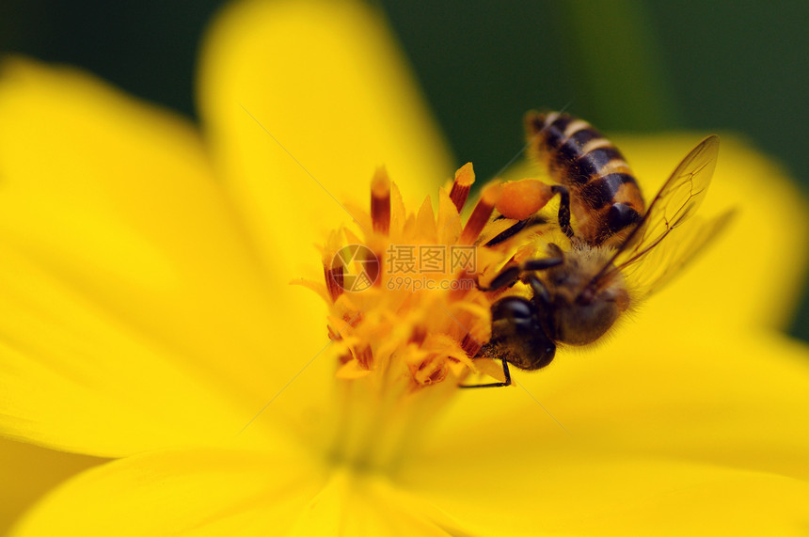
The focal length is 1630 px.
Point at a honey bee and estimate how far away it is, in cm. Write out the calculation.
Position in the image: (594, 242)
Endpoints: (481, 386), (708, 136)
Size in pixels = √((708 - 481)² + (386 - 136)²) = 338 px
True size ≈ 1.4 cm
Distance = focal length × true size / size in pixels = 1630 × 1.4 / 338 = 6.8 cm
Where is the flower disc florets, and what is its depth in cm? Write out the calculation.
Position in the image: (415, 286)
Endpoints: (375, 380), (467, 164)
Size in pixels = √((467 - 375)² + (380 - 164)²) = 235 px
True size ≈ 1.0 cm
Distance = focal length × true size / size in pixels = 1630 × 1.0 / 235 = 6.9 cm
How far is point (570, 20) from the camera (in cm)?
8.5
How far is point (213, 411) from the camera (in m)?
0.071
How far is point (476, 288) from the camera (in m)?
0.068
